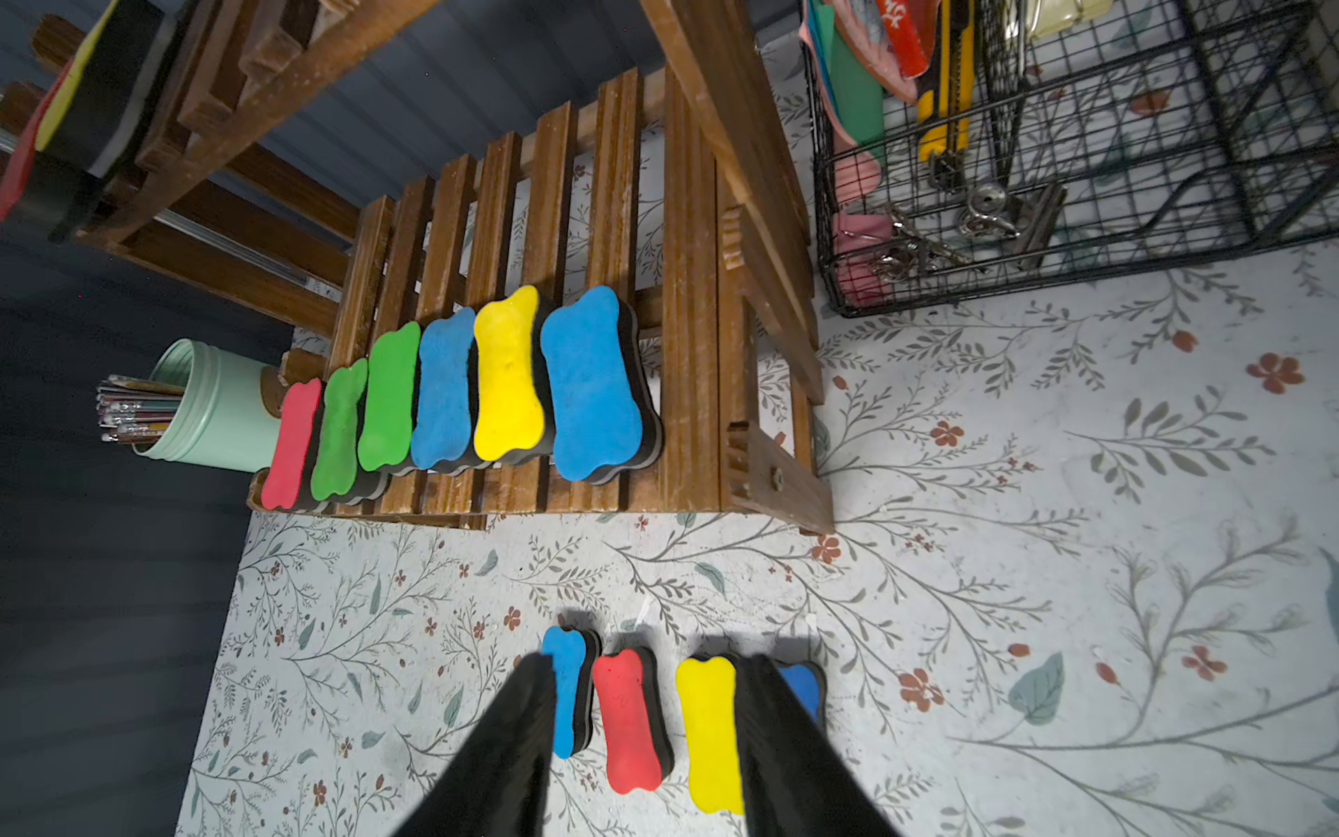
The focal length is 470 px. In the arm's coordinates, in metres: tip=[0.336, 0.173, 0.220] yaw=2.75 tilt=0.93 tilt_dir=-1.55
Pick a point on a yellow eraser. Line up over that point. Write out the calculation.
Yellow eraser: pixel (513, 413)
Going straight down, the gripper lands at: (826, 627)
Gap right in the image ~ -0.088 m
Gap up in the image ~ 0.082 m
Image right, in the arm's axes = (cos(yaw), sin(yaw)) = (cos(2.75), sin(2.75)) = (-0.924, 0.382)
Image up, in the arm's axes = (-sin(yaw), cos(yaw)) = (-0.382, -0.924)
Move = gap right * image right + gap up * image up = -0.088 * (-0.924, 0.382) + 0.082 * (-0.382, -0.924) = (0.050, -0.109) m
Target = tip + move = (0.336, 0.173) + (0.050, -0.109) = (0.386, 0.064) m
Distance to move = sqrt(0.050**2 + (-0.109)**2) = 0.120 m
Already lined up (within 0.02 m)? 0.120 >= 0.02, so no
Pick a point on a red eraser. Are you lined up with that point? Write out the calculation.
Red eraser: pixel (625, 672)
Going straight down, the gripper lands at: (826, 627)
Gap right in the image ~ -0.122 m
Gap up in the image ~ -0.027 m
Image right, in the arm's axes = (cos(yaw), sin(yaw)) = (cos(2.75), sin(2.75)) = (-0.924, 0.382)
Image up, in the arm's axes = (-sin(yaw), cos(yaw)) = (-0.382, -0.924)
Move = gap right * image right + gap up * image up = -0.122 * (-0.924, 0.382) + (-0.027) * (-0.382, -0.924) = (0.123, -0.022) m
Target = tip + move = (0.336, 0.173) + (0.123, -0.022) = (0.459, 0.151) m
Distance to move = sqrt(0.123**2 + (-0.022)**2) = 0.125 m
Lined up (within 0.02 m)? 0.125 >= 0.02, so no
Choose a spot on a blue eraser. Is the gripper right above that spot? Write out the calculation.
Blue eraser: pixel (443, 428)
Going straight down, the gripper lands at: (826, 627)
Gap right in the image ~ -0.130 m
Gap up in the image ~ 0.082 m
Image right, in the arm's axes = (cos(yaw), sin(yaw)) = (cos(2.75), sin(2.75)) = (-0.924, 0.382)
Image up, in the arm's axes = (-sin(yaw), cos(yaw)) = (-0.382, -0.924)
Move = gap right * image right + gap up * image up = -0.130 * (-0.924, 0.382) + 0.082 * (-0.382, -0.924) = (0.089, -0.125) m
Target = tip + move = (0.336, 0.173) + (0.089, -0.125) = (0.425, 0.048) m
Distance to move = sqrt(0.089**2 + (-0.125)**2) = 0.153 m
Lined up (within 0.02 m)? 0.153 >= 0.02, so no
